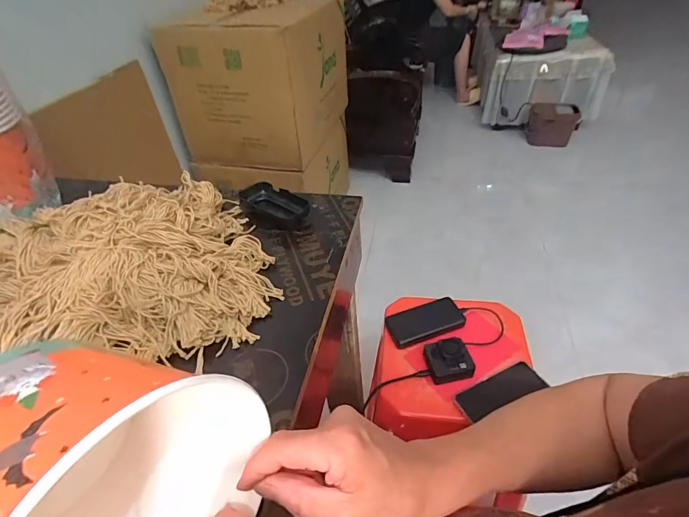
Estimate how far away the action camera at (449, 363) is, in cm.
71.5
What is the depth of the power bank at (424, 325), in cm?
80.0
